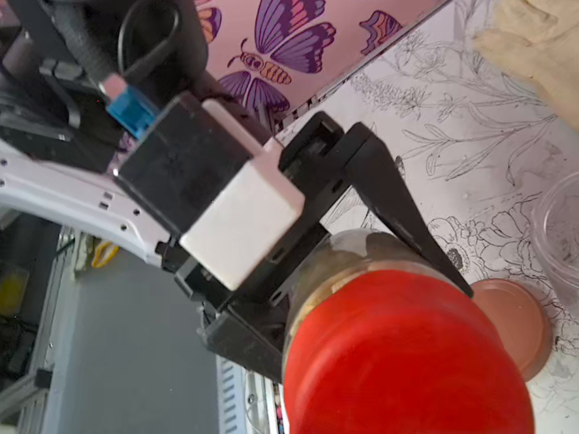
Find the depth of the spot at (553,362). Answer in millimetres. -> About 328 mm from the camera.
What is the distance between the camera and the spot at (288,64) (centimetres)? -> The camera is 70.9 cm from the spot at (288,64).
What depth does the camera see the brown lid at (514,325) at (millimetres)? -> 342 mm.
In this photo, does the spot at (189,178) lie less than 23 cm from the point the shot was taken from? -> yes
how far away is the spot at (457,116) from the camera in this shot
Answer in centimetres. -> 48.8 cm from the camera.
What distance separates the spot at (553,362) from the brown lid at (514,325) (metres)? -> Looks like 0.037 m.
